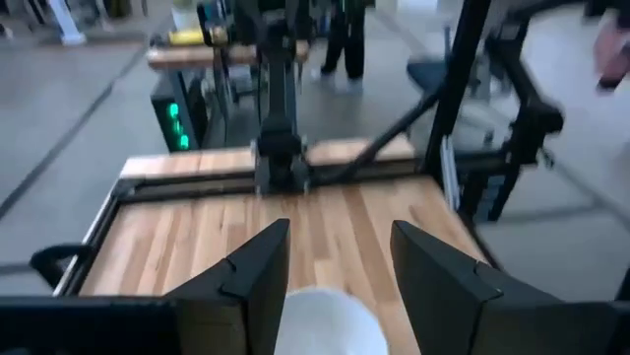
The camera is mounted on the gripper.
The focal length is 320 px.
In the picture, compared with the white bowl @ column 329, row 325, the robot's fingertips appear higher.
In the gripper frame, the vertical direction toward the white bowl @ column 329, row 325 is down.
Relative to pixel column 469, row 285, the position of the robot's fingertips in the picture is higher.
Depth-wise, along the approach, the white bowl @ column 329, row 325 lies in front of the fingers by 8.2 in.
